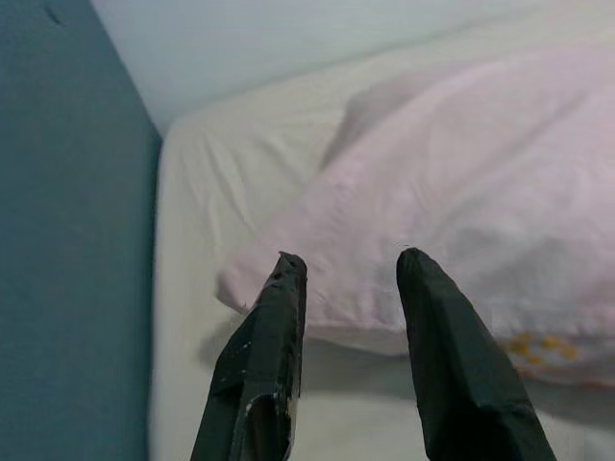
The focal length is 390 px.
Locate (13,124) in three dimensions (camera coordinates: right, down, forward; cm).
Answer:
(-25.5, -9.1, 33.3)

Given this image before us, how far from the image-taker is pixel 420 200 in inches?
10.40

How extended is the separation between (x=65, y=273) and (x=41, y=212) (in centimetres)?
5.5

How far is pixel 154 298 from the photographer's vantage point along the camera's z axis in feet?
1.51

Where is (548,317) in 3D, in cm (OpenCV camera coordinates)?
(13.6, 5.0, 22.5)

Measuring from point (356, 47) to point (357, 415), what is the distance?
0.79m

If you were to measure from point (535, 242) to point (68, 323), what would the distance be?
345 millimetres

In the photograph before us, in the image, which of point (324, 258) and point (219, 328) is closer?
point (324, 258)

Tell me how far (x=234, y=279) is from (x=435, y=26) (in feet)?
2.76

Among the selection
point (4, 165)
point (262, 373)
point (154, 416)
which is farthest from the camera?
point (154, 416)

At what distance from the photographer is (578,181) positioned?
0.767 ft

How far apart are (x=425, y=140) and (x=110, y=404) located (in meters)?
0.34

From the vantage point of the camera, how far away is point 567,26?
79.5 centimetres

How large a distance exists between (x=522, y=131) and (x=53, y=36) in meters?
0.53

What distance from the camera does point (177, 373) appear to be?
1.245 ft

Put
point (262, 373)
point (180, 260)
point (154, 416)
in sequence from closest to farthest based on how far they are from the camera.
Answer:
point (262, 373) → point (154, 416) → point (180, 260)

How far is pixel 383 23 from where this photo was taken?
2.782 feet

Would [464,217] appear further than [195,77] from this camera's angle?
No

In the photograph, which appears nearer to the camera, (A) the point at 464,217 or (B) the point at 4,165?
(A) the point at 464,217

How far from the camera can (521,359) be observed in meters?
0.25

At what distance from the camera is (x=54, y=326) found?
0.975ft

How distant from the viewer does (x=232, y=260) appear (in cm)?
29.3

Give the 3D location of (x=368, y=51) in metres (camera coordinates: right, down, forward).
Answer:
(0.125, -0.399, 0.873)
